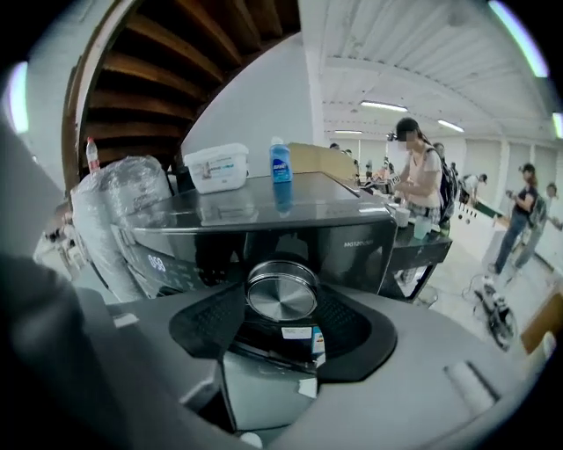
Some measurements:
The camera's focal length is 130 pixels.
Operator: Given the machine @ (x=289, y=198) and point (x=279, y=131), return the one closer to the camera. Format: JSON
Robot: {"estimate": "machine @ (x=289, y=198)"}
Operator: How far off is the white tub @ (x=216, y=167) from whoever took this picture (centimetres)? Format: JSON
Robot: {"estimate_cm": 29.1}
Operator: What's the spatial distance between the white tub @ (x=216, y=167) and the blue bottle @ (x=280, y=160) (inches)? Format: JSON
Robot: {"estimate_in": 6.2}
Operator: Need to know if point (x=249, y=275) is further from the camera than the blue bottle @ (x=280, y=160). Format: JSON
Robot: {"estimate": false}
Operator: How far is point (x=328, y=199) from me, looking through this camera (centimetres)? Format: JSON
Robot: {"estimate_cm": 13.1}
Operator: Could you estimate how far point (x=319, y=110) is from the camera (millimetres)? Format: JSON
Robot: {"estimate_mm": 1541}
